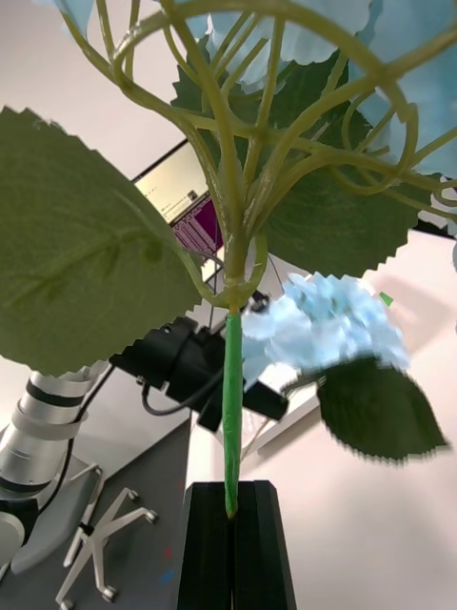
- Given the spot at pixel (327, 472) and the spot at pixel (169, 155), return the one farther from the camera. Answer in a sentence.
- That's the spot at pixel (169, 155).
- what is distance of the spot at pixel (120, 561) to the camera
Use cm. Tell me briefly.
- 204.7 centimeters or so.
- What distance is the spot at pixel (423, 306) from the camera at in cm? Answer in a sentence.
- Its depth is about 65.6 centimeters.
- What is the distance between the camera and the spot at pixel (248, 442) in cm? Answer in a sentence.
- It's about 65.4 centimeters away.
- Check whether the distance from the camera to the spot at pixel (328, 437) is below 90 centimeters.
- Yes.
